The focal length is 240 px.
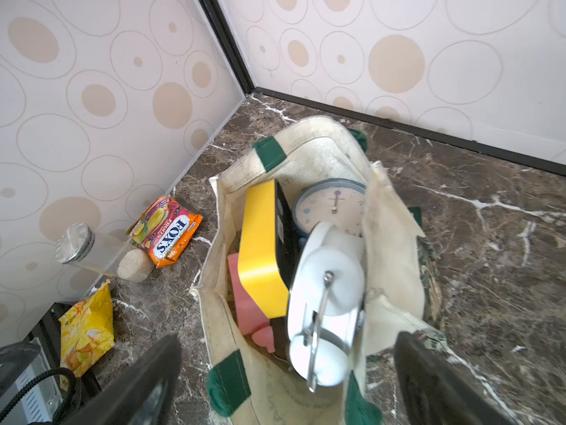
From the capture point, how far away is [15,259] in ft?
1.577

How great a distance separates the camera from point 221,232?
0.833ft

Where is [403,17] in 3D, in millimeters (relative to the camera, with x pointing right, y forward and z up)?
(193, 374, 290)

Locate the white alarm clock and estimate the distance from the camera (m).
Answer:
(327, 294), 0.166 m

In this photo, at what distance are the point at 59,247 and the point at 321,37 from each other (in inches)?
23.90

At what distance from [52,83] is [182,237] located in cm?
34.0

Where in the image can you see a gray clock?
(332, 209)

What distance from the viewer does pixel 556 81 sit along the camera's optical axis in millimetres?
324

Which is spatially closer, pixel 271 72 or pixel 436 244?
pixel 436 244

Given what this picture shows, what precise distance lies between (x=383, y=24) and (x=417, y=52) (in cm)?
7.4

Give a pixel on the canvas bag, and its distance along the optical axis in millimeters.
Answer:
[315,151], 306 millimeters

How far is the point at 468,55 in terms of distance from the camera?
36.2 centimetres

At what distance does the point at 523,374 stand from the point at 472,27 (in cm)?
43.4

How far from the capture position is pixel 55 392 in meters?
0.442

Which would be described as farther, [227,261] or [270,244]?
[227,261]

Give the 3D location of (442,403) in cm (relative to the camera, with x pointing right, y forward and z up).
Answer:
(4.5, 6.6, -5.0)

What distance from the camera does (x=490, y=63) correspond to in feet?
1.161

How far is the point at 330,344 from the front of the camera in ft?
0.580

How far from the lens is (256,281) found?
0.229 m

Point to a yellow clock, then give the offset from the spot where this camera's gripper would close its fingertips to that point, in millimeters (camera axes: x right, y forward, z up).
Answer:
(260,250), offset (-25, 148, 14)

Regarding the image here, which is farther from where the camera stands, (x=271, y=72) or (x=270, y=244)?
(x=271, y=72)
